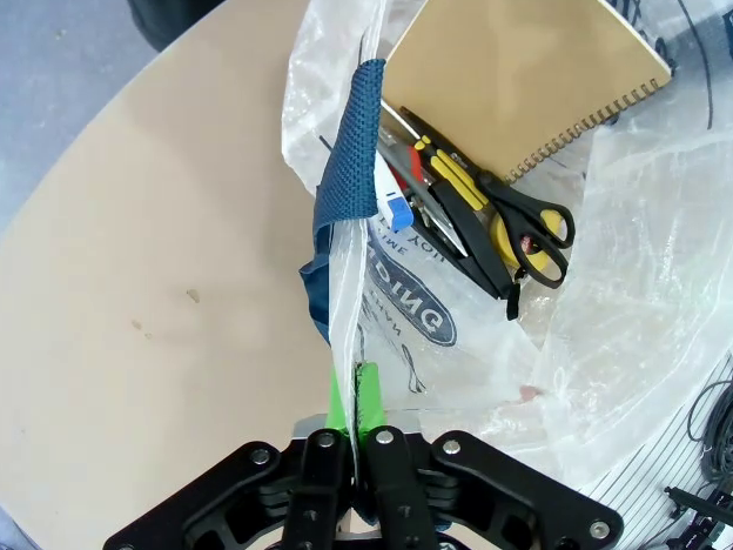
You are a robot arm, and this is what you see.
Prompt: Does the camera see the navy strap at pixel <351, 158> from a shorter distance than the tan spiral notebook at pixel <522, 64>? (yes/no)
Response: yes

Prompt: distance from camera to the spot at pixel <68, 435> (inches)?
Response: 12.5 in

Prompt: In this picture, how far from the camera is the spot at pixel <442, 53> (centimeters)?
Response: 17.6 cm

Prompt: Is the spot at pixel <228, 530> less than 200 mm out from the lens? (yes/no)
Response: yes

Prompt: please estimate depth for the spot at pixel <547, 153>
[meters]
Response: 0.191 m

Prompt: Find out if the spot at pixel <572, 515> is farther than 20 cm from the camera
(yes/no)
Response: no

